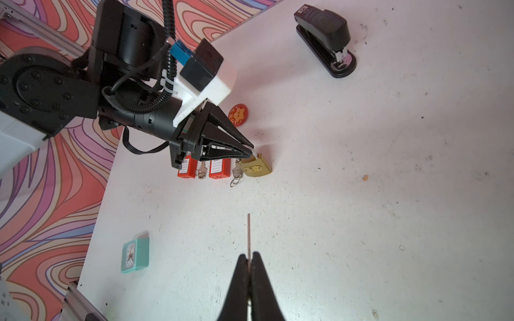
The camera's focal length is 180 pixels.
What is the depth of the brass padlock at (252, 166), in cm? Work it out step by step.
Physical size: about 4.3 cm
Edge pixels: (243, 170), (267, 162)
Apparent size = sqrt((267 - 243)^2 + (170 - 162)^2) = 25 px
Depth = focal length * physical size / apparent size = 180 * 4.3 / 25 = 31.0 cm
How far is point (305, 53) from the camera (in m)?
0.330
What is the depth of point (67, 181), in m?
0.621
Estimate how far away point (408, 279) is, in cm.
18.3
